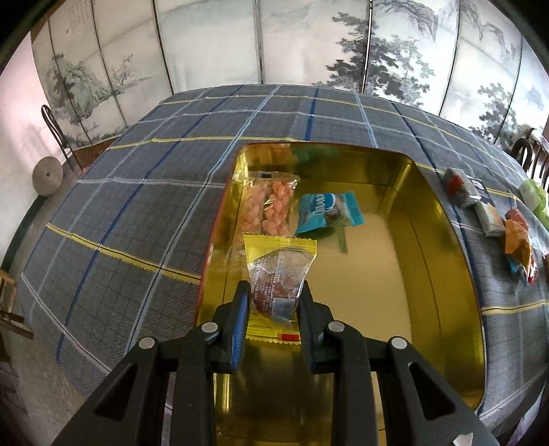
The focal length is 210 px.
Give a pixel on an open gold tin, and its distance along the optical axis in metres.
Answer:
(429, 213), 0.153 metres

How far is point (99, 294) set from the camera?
0.152 metres

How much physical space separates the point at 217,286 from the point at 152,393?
0.090m

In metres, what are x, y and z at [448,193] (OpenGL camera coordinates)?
(0.245, 0.056, -0.217)

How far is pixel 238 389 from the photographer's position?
113 mm

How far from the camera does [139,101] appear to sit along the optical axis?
0.929m

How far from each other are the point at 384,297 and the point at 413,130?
1.239ft

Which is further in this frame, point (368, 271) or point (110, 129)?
point (110, 129)

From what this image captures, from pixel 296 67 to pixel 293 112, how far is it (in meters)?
0.707

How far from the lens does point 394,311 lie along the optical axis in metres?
0.140

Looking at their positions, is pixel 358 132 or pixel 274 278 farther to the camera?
pixel 358 132

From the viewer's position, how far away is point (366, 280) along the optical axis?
157 millimetres

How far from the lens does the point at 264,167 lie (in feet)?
0.677

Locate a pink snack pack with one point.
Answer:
(269, 209)

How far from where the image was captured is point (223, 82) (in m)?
0.873

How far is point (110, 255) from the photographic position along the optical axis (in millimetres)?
179

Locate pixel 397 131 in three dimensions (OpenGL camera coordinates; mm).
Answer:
(235, 193, -317)

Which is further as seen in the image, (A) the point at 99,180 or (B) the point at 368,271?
(A) the point at 99,180

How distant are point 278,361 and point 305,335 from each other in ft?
0.232

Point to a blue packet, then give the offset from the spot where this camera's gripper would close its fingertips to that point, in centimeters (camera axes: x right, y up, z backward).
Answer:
(329, 209), offset (4.6, 5.4, -3.6)
